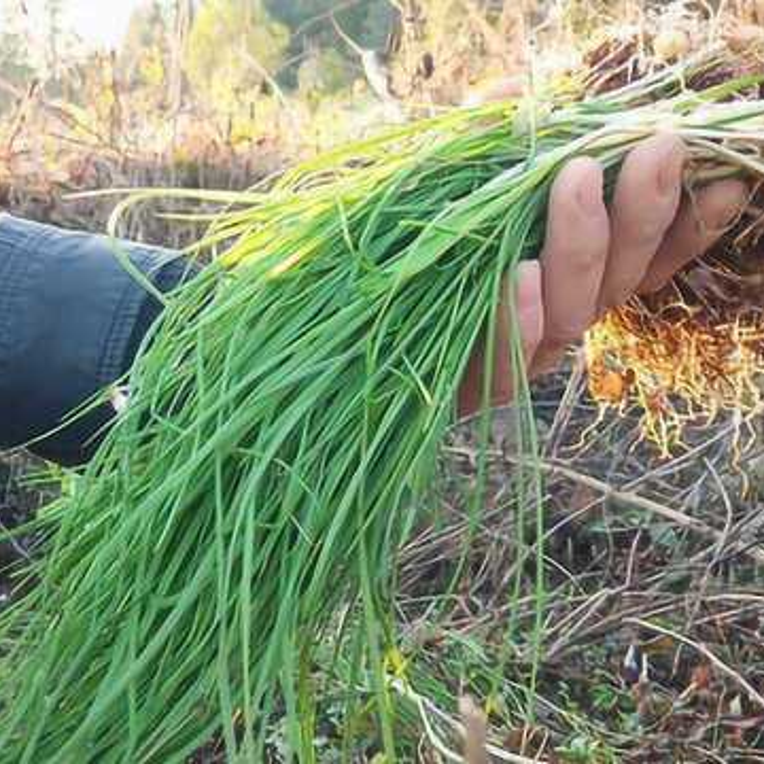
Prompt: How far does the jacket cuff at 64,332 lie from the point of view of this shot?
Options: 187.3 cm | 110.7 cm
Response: 110.7 cm

